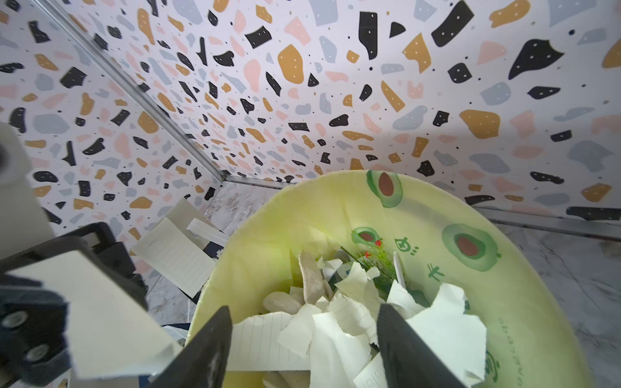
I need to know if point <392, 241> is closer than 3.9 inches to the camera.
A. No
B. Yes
A. No
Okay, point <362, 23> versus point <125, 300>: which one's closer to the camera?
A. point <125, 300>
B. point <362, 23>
A. point <125, 300>
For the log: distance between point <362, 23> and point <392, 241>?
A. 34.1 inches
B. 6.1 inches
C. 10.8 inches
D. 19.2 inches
C. 10.8 inches
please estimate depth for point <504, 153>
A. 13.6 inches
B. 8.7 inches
A. 13.6 inches
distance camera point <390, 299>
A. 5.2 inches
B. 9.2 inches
B. 9.2 inches
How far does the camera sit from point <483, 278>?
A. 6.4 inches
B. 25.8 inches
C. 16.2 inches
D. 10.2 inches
A. 6.4 inches
